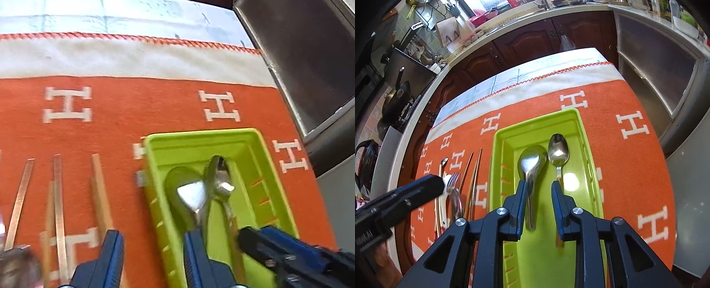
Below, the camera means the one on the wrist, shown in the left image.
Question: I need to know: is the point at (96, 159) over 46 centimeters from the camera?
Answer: No

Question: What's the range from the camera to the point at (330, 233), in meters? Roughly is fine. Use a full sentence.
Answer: The point at (330, 233) sits 0.31 meters from the camera.

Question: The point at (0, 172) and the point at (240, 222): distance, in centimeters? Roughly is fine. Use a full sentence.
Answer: Between the point at (0, 172) and the point at (240, 222), the distance is 23 centimeters.

